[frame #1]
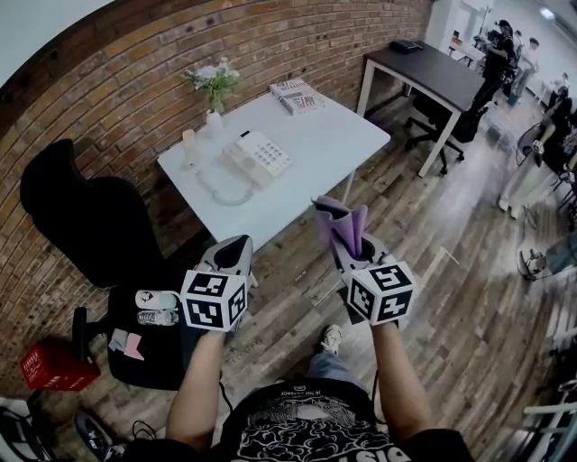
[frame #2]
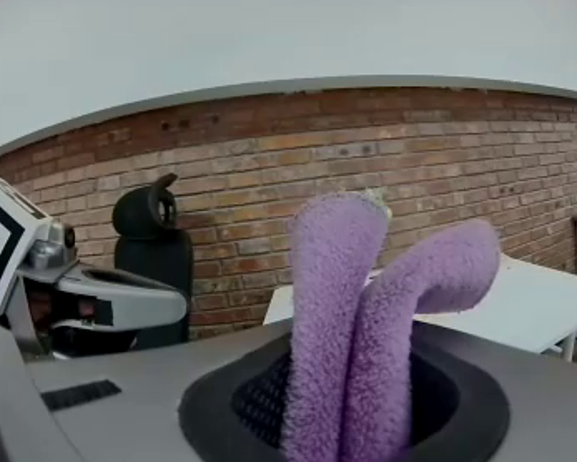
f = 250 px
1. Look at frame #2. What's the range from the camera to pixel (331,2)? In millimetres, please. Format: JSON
{"value_mm": 644}
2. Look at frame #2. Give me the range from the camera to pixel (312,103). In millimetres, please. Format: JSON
{"value_mm": 835}
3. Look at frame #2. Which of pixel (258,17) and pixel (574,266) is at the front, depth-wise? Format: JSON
{"value": "pixel (258,17)"}
